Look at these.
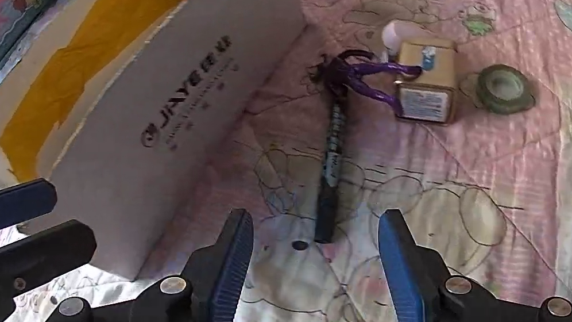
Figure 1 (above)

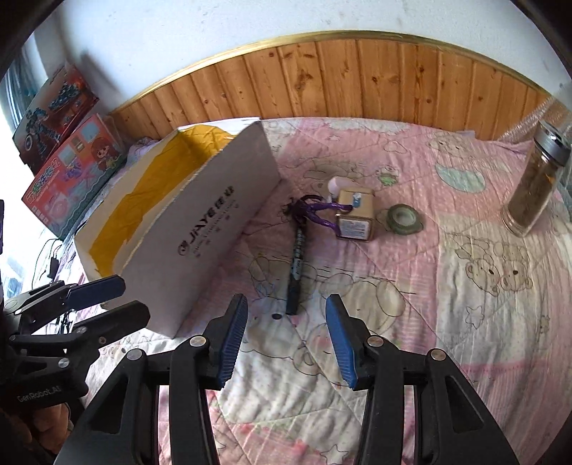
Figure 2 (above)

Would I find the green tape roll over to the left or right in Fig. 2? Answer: Right
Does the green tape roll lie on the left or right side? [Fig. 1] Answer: Right
